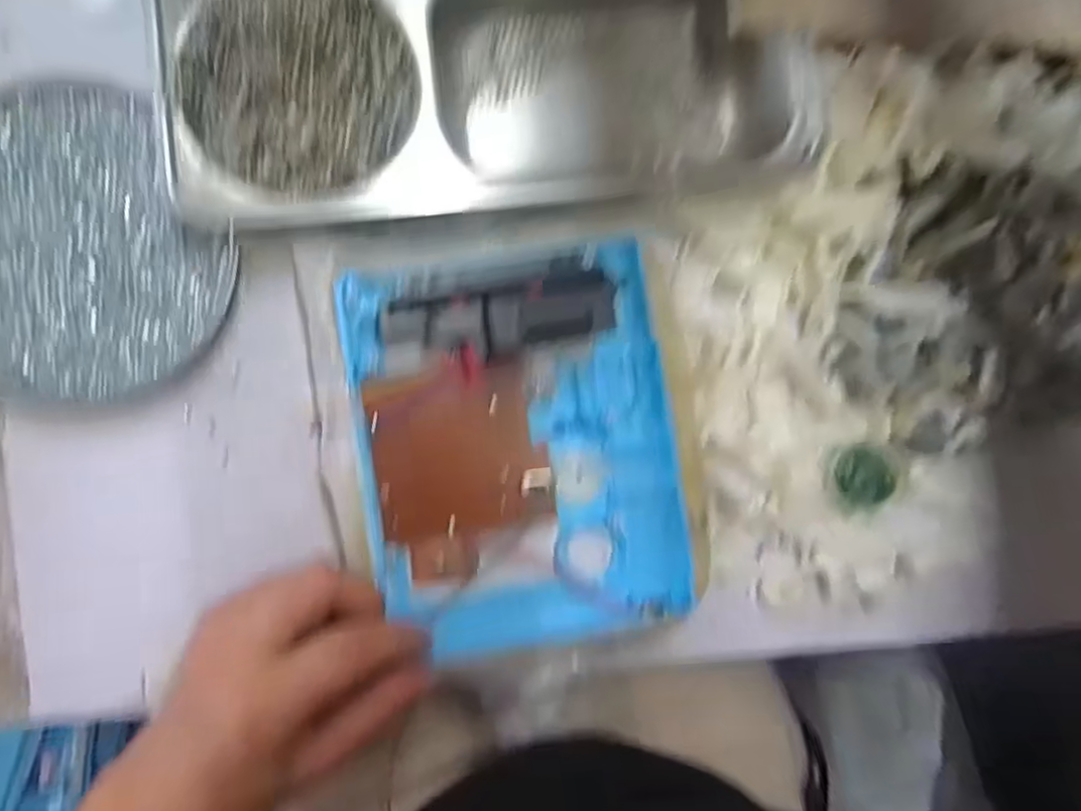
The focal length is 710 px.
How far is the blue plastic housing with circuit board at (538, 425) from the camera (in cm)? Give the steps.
Opposite edges: (489, 256), (544, 648)
Physical size ≈ 16.7 cm
Apparent size = √((544 − 489)² + (648 − 256)²) = 396 px
Depth = focal length × physical size ÷ apparent size = 710 × 16.7 ÷ 396 = 29.9 cm
